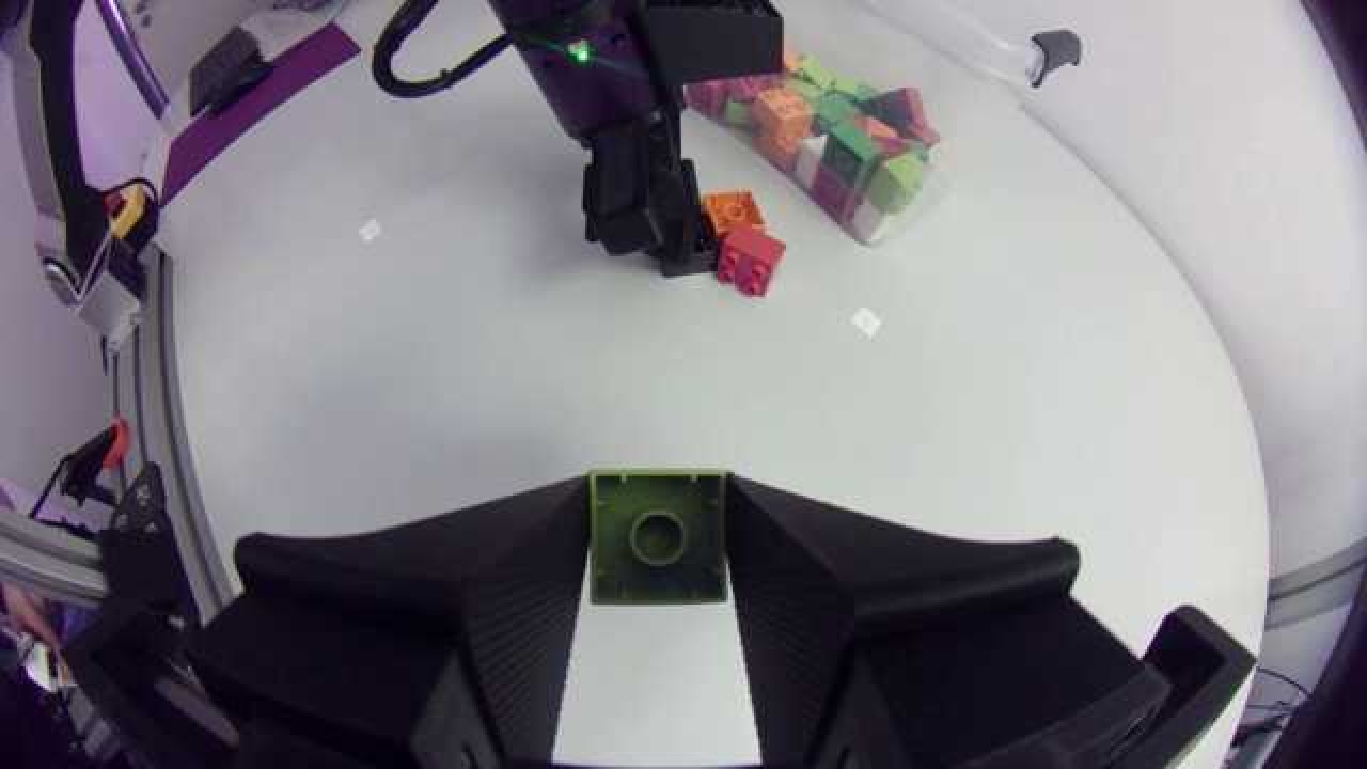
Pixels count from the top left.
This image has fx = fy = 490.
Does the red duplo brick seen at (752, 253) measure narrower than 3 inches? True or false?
True
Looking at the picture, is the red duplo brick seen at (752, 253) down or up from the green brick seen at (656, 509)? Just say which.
Up
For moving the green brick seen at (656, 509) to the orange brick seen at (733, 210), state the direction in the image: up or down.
Up
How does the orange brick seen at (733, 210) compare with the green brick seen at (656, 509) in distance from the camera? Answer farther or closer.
Farther
